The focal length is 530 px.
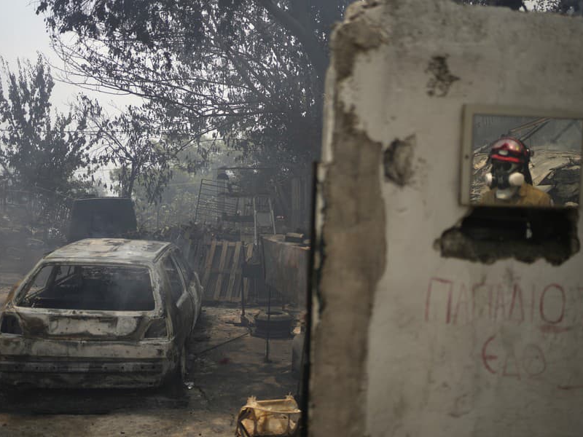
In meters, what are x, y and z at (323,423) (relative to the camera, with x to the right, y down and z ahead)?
(0.15, 0.98, 2.51)

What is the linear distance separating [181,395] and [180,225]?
8.63 meters

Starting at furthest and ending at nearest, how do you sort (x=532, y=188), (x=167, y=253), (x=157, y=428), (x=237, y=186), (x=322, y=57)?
1. (x=237, y=186)
2. (x=322, y=57)
3. (x=167, y=253)
4. (x=157, y=428)
5. (x=532, y=188)

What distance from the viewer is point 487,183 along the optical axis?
322cm

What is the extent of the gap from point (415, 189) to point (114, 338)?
357 centimetres

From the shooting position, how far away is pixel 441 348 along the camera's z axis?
255 centimetres

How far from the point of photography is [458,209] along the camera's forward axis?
8.26 feet

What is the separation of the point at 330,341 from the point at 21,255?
17.4 meters

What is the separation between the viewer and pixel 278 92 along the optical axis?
39.7 ft

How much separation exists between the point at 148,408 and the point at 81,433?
740mm

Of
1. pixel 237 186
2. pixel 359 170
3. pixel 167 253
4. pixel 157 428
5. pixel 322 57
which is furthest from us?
pixel 237 186

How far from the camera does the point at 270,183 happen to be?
50.7 ft

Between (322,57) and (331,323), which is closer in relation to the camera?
(331,323)

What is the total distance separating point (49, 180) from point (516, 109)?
2171 centimetres

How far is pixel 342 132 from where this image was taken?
2427 mm

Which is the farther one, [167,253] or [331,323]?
[167,253]

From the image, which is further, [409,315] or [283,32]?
[283,32]

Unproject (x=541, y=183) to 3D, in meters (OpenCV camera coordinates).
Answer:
(2.71, -0.38, 5.74)

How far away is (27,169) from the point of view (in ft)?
74.7

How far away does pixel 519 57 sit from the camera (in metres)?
2.57

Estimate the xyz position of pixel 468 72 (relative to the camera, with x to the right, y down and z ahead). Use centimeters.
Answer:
(84, -70, 252)

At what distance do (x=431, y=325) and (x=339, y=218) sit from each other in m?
0.69

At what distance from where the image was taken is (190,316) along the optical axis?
6417 millimetres
